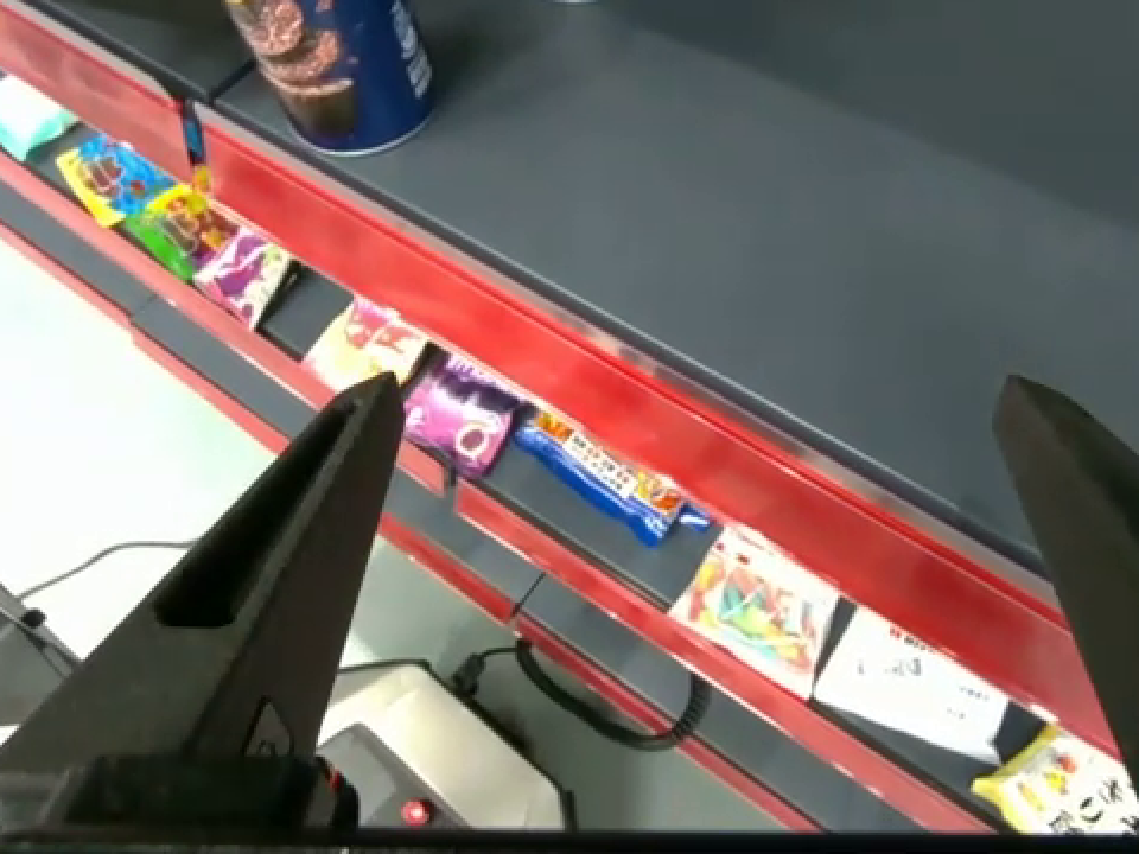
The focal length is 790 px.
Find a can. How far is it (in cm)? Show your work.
Pixel: (340, 51)
Opposite edges: (264, 77), (430, 77)
Size in the image = 430 - 264 = 166 px
Actual size ≈ 6.0 cm
Depth = focal length · actual size / size in the image = 790 · 6.0 / 166 = 28.6 cm
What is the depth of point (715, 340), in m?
0.272
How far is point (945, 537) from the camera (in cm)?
23.9
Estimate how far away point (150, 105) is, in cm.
36.4
